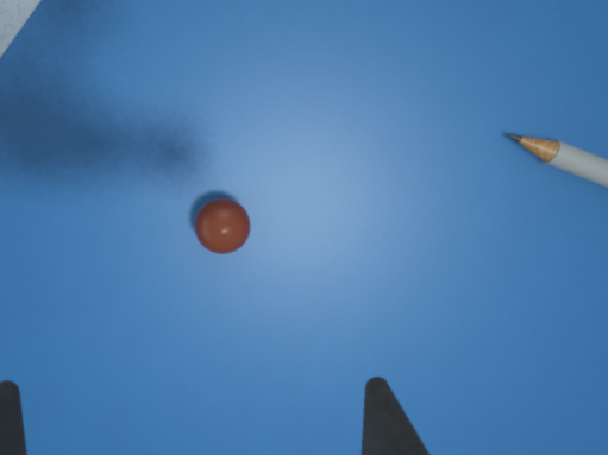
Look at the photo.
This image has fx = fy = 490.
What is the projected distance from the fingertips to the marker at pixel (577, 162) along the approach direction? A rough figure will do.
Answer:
About 25 cm
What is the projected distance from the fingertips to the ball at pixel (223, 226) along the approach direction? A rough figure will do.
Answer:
About 22 cm
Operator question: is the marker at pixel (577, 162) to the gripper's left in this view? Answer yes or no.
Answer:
No
